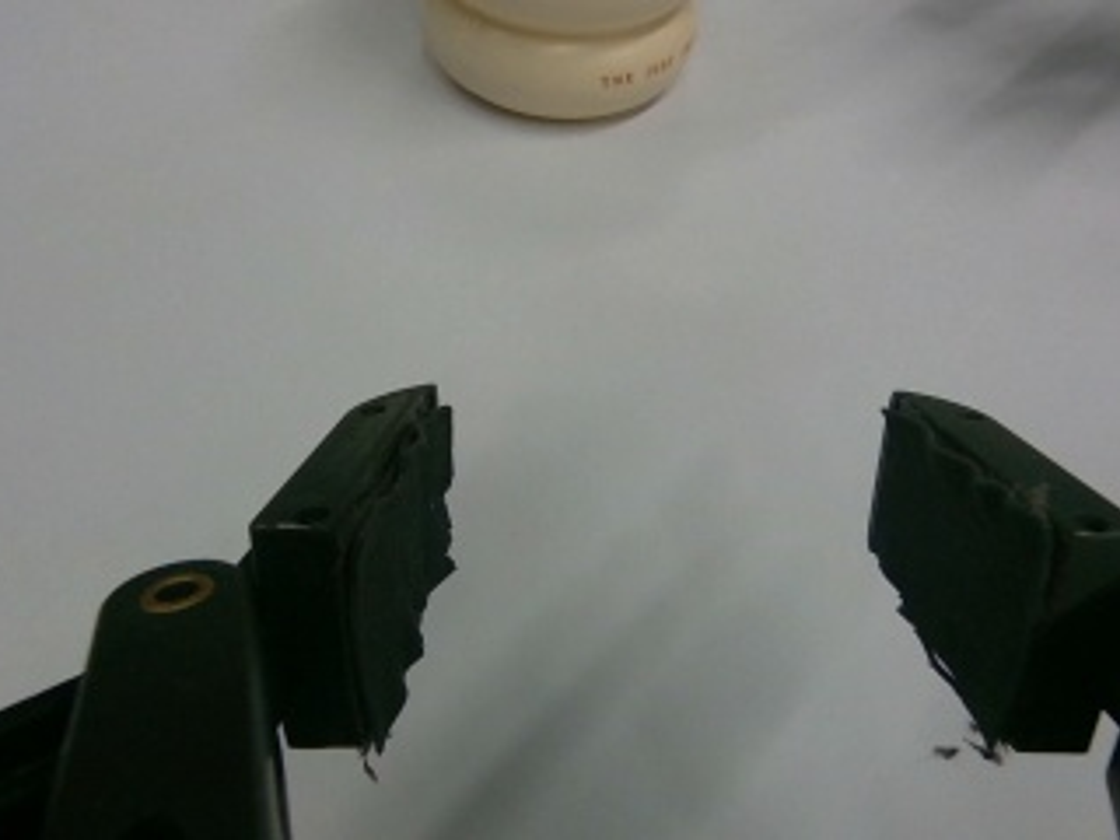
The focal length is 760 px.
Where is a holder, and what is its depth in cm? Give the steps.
Location: (561, 54)
Endpoints: (432, 61), (684, 61)
Span in the image = 684 - 432 = 252 px
Real span ≈ 9.1 cm
Distance = focal length × real span / span in the image = 760 × 9.1 / 252 = 27.4 cm
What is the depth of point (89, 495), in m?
0.186
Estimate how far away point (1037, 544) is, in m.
0.071
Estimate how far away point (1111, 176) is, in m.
0.295
